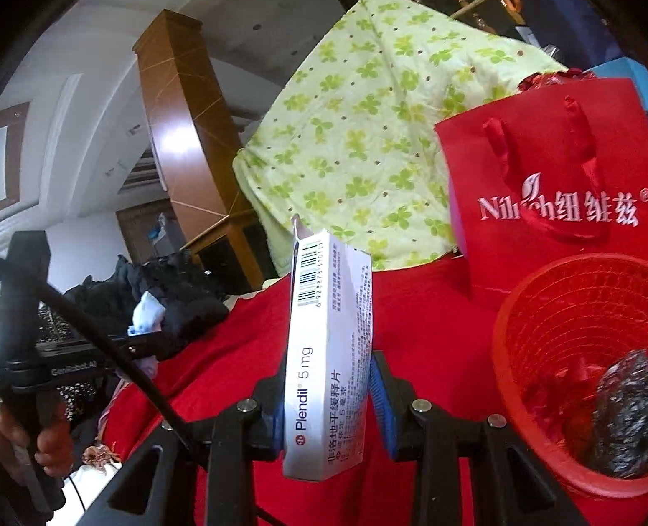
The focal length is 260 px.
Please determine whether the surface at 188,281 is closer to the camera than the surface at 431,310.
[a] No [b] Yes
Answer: a
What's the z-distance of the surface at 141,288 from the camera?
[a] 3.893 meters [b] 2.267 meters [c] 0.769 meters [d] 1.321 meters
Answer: c
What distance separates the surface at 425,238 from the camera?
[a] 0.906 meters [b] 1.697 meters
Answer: a
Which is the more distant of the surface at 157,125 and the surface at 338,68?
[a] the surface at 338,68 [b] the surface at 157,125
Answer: b
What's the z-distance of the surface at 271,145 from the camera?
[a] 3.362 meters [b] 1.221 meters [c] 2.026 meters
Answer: b
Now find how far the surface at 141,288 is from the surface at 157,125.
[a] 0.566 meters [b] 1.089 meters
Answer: b
